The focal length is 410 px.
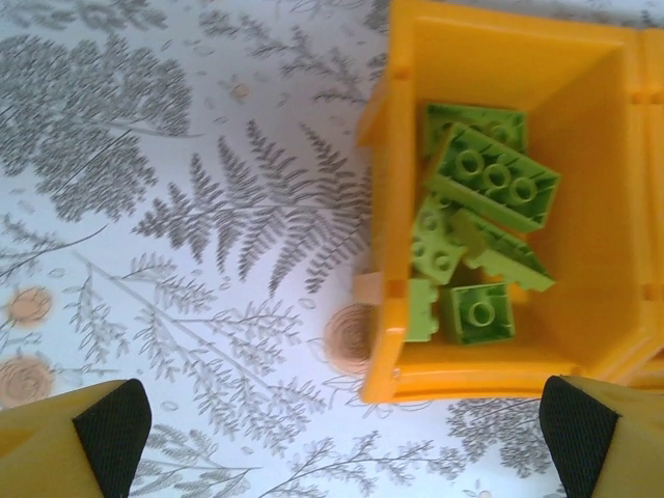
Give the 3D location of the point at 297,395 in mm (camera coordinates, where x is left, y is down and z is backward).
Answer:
(21, 81, -222)

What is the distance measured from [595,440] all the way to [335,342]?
162mm

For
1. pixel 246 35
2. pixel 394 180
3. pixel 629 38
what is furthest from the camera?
pixel 246 35

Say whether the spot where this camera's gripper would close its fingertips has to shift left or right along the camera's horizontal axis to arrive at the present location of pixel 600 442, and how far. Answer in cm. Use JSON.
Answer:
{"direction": "right", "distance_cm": 4.7}

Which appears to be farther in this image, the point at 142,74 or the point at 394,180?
the point at 142,74

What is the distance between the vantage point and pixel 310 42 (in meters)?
0.246

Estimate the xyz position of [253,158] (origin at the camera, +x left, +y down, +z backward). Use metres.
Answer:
(0.047, -0.053, -0.233)

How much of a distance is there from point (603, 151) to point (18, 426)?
9.26 inches

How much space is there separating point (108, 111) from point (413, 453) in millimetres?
258

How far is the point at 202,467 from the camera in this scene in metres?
0.211

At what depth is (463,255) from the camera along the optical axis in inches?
9.22

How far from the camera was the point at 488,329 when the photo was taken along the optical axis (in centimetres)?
21.9

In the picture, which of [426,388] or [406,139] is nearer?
[406,139]

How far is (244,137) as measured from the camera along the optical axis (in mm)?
234

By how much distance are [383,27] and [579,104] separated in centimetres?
12.5

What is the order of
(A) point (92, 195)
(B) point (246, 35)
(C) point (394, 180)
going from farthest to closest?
(B) point (246, 35) > (A) point (92, 195) > (C) point (394, 180)

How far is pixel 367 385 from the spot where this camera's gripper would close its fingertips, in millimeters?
98

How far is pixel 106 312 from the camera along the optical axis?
0.213 m

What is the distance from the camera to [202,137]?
0.756ft

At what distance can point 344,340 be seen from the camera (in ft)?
0.752

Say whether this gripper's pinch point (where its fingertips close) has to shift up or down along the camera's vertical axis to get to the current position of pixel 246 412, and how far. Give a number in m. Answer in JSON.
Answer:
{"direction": "down", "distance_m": 0.054}

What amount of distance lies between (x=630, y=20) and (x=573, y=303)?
0.718 ft

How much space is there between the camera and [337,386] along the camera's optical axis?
0.226 m

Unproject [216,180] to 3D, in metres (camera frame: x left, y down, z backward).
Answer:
(0.068, -0.039, -0.229)

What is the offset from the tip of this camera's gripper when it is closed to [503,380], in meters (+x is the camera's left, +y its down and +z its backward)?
(-0.081, 0.030, -0.104)

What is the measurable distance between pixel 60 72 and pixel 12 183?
0.220 feet

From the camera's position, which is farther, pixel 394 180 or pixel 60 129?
pixel 60 129
